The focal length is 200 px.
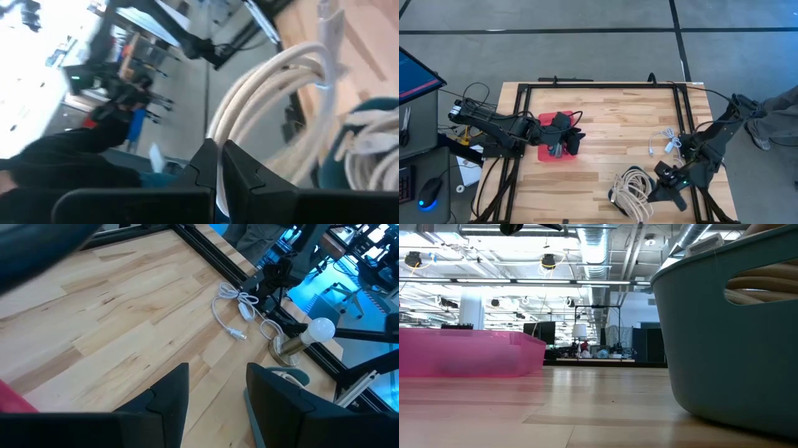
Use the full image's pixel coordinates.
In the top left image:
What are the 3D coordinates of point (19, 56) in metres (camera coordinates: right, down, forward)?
(-2.849, -0.897, 3.187)

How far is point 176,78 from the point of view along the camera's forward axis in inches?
158.07

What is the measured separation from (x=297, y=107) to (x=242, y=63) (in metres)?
1.843

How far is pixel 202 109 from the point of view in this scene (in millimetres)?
2635

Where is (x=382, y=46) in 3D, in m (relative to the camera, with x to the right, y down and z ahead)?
(0.313, -0.114, 0.344)

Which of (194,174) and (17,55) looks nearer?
(194,174)

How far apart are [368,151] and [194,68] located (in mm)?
3247

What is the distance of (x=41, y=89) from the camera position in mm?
3336

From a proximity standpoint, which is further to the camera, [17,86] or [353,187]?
[17,86]

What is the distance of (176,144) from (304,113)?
259.5 cm

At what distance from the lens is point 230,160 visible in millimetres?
80

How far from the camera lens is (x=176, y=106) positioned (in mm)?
3475

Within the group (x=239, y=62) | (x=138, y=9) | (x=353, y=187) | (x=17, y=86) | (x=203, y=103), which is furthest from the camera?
(x=17, y=86)

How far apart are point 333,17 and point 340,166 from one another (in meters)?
0.222

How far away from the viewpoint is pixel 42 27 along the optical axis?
11.187 ft

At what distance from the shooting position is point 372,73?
0.340m

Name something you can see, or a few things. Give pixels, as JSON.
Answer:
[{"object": "thick cream cords", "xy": [268, 93]}]

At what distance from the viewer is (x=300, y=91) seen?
17.69 inches
